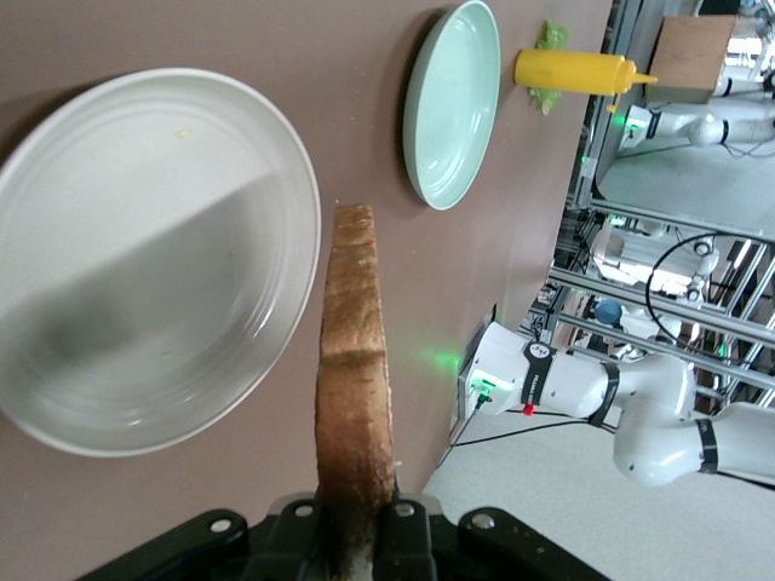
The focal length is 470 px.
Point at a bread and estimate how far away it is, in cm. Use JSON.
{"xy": [356, 400], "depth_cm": 11.0}
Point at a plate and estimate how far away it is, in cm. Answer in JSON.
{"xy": [158, 260], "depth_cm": 24.7}
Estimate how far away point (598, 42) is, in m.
1.152
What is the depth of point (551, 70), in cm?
64.2
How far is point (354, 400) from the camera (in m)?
0.110
